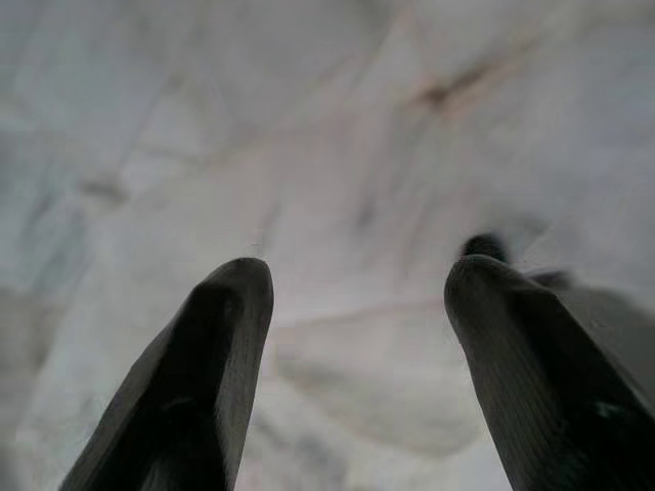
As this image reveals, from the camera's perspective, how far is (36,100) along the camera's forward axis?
34.34 inches

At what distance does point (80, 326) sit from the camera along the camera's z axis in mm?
862

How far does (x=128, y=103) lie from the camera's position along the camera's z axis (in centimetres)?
82.7

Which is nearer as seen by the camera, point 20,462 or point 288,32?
point 288,32

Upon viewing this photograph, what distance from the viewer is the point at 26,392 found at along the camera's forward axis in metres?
0.901

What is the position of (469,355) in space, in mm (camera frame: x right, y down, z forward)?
(31, 25, 95)

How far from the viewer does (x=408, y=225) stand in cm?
67.5

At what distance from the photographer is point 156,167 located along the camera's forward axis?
2.681 ft

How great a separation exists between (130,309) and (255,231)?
30.9 centimetres

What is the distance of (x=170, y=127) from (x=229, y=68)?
0.534ft

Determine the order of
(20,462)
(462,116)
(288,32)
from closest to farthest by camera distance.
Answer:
(462,116), (288,32), (20,462)

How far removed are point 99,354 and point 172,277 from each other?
234 millimetres

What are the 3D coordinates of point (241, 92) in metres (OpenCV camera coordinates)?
(-0.172, -0.295, 0.792)

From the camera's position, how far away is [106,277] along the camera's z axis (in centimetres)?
84.5

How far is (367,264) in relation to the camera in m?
0.700

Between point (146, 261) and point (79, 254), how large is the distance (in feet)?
0.523

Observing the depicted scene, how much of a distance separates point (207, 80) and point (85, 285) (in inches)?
19.14

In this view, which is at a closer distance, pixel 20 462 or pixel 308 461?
pixel 308 461

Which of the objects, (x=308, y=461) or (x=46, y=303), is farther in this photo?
(x=46, y=303)

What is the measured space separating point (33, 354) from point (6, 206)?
0.326 meters

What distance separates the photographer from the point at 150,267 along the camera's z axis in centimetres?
82.3

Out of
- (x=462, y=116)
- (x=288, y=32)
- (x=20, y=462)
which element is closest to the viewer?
(x=462, y=116)

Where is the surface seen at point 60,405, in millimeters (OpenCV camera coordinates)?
(-572, 335, 879)
